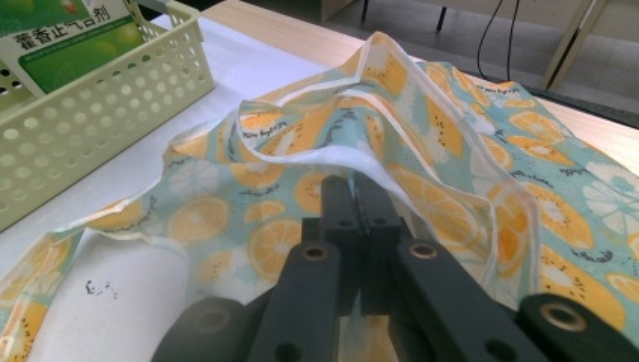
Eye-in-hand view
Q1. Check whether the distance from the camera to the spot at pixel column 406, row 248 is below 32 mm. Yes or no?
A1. no

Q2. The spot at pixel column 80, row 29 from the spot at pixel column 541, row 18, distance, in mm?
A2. 1386 mm

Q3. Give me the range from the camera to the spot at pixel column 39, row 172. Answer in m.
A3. 0.273 m

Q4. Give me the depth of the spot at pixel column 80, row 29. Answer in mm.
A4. 369 mm

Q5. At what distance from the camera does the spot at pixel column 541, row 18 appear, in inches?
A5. 45.6 in

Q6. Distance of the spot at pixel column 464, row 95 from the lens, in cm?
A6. 32.8 cm

